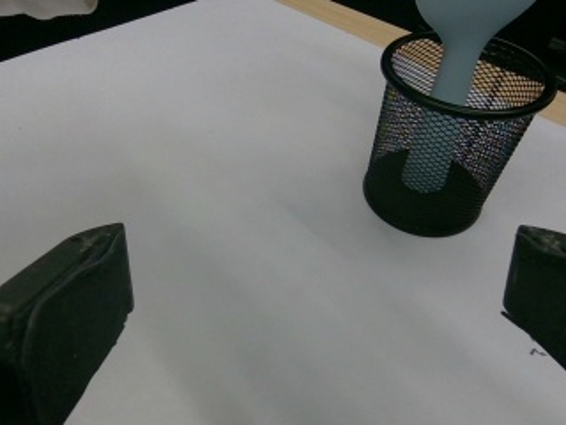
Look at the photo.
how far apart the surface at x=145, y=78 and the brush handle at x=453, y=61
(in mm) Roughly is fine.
I get 297 mm.

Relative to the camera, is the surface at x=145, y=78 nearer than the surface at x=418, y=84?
No.

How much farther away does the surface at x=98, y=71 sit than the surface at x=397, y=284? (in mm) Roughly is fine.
The surface at x=98, y=71 is farther by 165 mm.

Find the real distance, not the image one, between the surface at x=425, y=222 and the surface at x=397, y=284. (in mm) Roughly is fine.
I get 47 mm.

